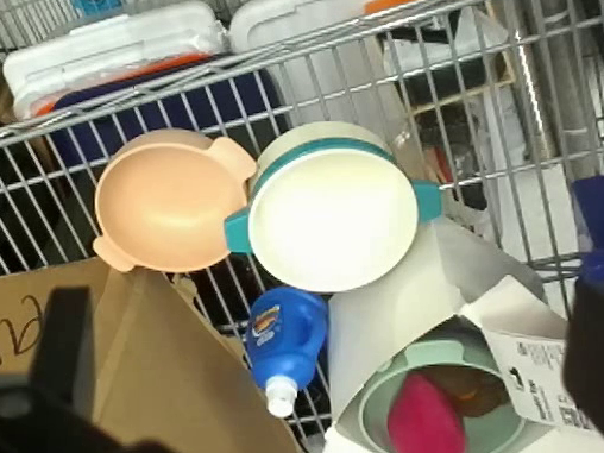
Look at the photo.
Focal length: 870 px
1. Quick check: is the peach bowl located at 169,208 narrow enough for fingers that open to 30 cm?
Yep.
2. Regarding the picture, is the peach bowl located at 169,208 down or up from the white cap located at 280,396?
Up.
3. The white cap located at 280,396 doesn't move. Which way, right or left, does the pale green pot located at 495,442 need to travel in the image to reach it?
Left.
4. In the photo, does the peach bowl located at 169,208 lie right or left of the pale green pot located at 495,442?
Left.
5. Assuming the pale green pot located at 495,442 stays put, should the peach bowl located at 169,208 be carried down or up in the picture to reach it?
Down.
